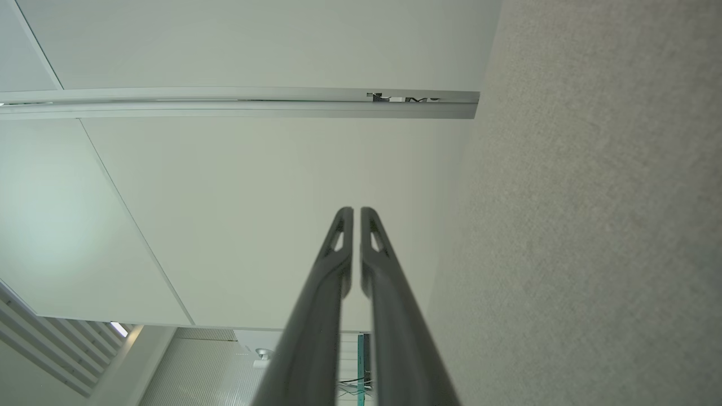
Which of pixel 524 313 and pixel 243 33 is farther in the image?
pixel 243 33

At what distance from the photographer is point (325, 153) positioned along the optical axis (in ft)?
2.38

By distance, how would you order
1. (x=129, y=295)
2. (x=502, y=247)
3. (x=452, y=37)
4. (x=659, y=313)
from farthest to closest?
(x=129, y=295) > (x=452, y=37) > (x=502, y=247) > (x=659, y=313)

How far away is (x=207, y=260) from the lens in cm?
97.7

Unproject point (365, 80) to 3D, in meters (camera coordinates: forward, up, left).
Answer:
(0.619, 0.270, -0.017)

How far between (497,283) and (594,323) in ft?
0.38

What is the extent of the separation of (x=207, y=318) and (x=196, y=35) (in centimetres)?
111.7

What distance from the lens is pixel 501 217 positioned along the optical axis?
271mm

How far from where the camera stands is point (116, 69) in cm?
61.4

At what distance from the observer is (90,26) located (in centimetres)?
56.1

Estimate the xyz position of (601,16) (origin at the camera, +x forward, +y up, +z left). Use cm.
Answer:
(15.5, 11.0, -14.6)

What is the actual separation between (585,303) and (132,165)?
1.00 m

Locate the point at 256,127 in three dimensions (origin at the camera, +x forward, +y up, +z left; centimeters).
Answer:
(69.1, 18.3, 25.6)

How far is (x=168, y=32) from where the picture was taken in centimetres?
56.7

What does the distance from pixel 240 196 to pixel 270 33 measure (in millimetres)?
450

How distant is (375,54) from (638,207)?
1.849 feet

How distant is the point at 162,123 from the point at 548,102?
0.81 m

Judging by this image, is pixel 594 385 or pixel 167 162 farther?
pixel 167 162

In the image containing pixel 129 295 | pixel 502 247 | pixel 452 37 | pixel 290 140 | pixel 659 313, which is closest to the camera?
pixel 659 313

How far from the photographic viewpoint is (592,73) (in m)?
0.16

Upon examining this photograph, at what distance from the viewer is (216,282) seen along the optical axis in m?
1.04

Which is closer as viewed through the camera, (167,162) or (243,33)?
(243,33)

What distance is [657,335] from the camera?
0.12 metres
